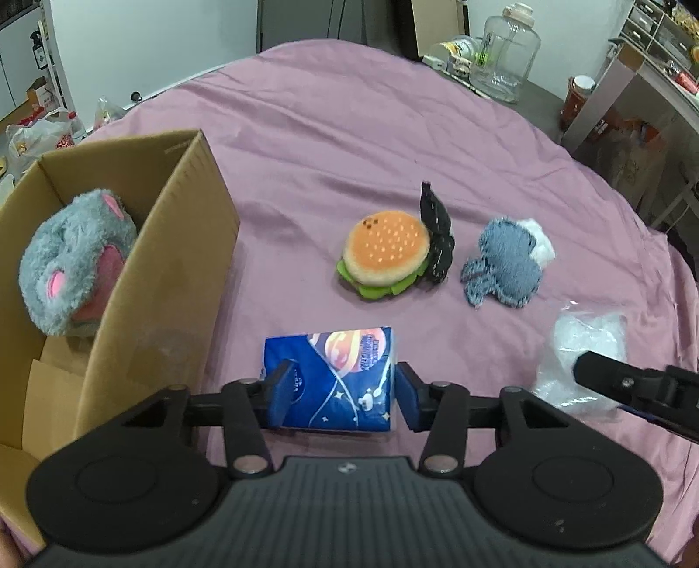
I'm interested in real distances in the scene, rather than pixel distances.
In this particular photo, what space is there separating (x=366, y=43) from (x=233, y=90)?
0.363m

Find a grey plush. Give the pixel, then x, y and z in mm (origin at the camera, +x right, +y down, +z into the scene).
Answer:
(74, 267), at (-143, -13, 127)

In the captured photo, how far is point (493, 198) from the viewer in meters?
0.273

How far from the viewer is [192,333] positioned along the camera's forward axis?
0.443ft

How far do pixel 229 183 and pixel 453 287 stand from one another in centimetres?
18.3

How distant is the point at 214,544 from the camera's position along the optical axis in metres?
0.037

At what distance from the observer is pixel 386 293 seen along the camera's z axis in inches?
7.52

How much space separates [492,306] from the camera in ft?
0.669

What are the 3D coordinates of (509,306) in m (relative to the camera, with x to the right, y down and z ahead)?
(0.113, 0.011, 0.206)

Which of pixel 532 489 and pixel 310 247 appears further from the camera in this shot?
pixel 310 247

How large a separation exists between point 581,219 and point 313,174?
284 millimetres

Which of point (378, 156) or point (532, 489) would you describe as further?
point (378, 156)

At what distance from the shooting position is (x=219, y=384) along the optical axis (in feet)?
0.524

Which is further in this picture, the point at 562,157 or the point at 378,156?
the point at 562,157

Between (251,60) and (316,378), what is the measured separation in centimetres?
46.8

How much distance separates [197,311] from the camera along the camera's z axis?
5.48 inches

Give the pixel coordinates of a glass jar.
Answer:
[503, 57]

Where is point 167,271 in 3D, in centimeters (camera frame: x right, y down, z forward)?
(-7.1, -0.8, 11.6)

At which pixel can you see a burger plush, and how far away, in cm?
[385,258], 18.2 cm

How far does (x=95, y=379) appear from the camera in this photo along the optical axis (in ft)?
0.244

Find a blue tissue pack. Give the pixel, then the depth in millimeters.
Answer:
[332, 372], 136 millimeters

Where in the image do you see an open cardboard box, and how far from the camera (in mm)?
(166, 271), 115 mm
